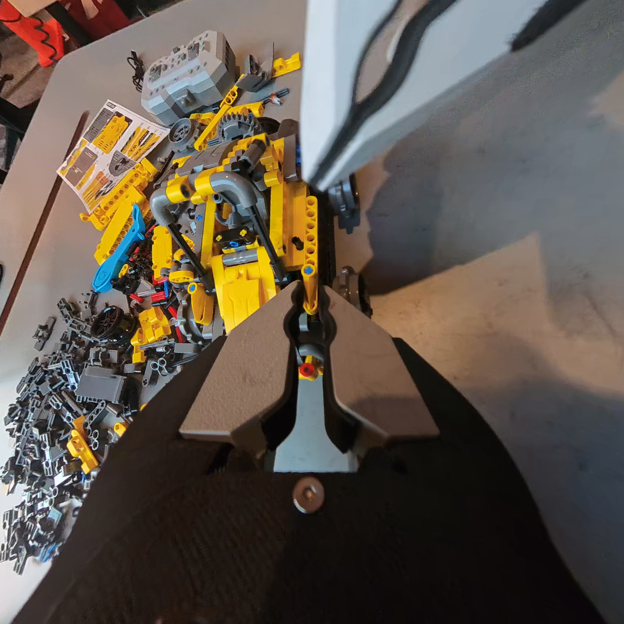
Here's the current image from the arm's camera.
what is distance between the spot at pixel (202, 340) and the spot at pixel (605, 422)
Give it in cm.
~22.0 cm.
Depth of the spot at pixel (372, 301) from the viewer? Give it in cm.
~17.6 cm.
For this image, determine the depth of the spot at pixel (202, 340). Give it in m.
~0.175 m.
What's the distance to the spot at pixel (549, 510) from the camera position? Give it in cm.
~12.3 cm.
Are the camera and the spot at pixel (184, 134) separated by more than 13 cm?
Yes.
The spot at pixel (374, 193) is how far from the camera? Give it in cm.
~19.4 cm.
